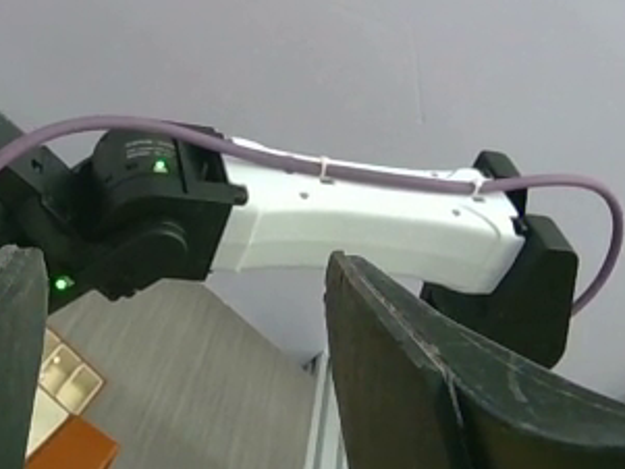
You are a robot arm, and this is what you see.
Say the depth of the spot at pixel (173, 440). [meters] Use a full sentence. The spot at pixel (173, 440) lies at roughly 0.755 meters from the camera.
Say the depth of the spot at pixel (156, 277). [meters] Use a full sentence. The spot at pixel (156, 277) lies at roughly 0.422 meters from the camera.
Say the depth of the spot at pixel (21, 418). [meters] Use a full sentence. The spot at pixel (21, 418) lies at roughly 0.125 meters from the camera.
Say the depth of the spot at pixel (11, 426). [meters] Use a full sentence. The spot at pixel (11, 426) lies at roughly 0.117 meters from the camera.
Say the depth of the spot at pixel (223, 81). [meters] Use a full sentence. The spot at pixel (223, 81) lies at roughly 0.899 meters from the camera.
